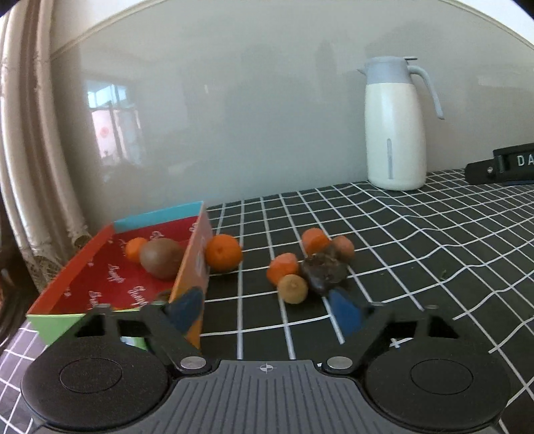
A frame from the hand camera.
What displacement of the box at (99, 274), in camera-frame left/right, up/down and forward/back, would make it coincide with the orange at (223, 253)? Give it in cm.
right: 18.8 cm, up: 3.7 cm and back: 2.0 cm
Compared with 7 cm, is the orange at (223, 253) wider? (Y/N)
N
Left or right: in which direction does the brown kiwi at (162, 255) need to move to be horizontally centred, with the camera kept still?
right
